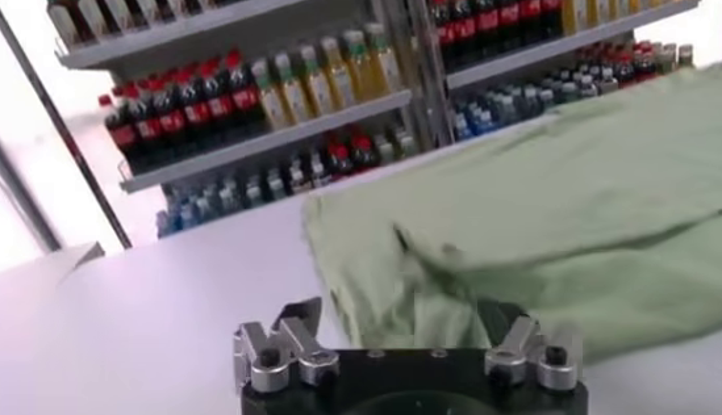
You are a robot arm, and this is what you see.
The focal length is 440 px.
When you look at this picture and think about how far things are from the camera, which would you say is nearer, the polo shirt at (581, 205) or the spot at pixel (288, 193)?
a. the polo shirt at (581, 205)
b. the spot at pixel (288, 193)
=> a. the polo shirt at (581, 205)
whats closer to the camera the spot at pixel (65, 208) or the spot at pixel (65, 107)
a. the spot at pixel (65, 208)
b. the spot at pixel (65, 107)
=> b. the spot at pixel (65, 107)
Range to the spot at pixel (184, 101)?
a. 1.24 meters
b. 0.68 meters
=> a. 1.24 meters
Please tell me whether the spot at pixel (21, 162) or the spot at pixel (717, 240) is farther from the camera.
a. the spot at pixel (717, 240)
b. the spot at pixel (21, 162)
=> b. the spot at pixel (21, 162)
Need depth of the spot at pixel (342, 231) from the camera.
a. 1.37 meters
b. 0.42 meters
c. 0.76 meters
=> b. 0.42 meters
